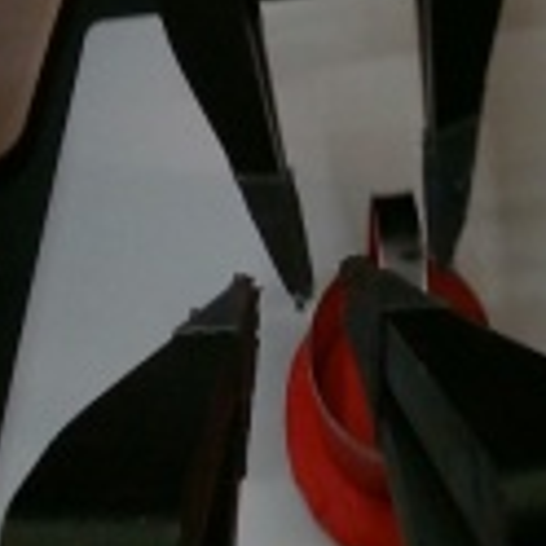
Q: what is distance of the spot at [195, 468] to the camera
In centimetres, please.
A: 8.2 cm.
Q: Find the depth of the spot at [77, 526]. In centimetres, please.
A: 7.4 cm.
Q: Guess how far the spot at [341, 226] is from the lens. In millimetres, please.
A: 269 mm.
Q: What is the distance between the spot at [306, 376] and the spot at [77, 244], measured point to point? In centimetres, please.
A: 11.8 cm.
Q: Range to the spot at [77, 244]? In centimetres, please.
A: 28.4 cm.
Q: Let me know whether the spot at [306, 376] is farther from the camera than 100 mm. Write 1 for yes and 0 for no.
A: 1
